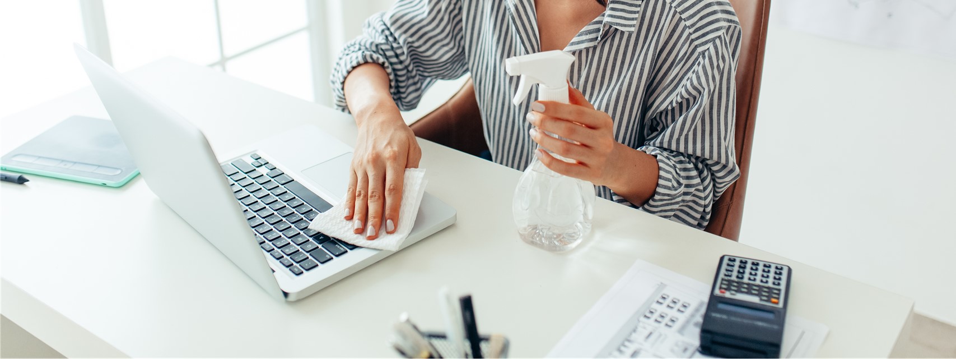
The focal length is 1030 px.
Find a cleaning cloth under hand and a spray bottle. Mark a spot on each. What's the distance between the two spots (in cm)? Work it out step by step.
Cleaning cloth under hand: pixel (385, 239), depth ≈ 101.4 cm
Spray bottle: pixel (541, 185), depth ≈ 101.0 cm
Gap across the image ≈ 16.3 cm
Depth gap = 101.4 - 101.0 = 0.4 cm
Straight-line distance = √(gap across the image² + depth gap²) = √(16.3² + 0.4²) = 16.3 cm
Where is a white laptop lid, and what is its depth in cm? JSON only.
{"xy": [166, 174], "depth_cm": 101.8}
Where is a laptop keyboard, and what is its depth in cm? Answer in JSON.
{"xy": [282, 215], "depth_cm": 106.1}
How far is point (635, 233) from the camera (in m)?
1.053
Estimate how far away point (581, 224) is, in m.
1.037
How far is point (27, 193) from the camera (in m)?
1.140
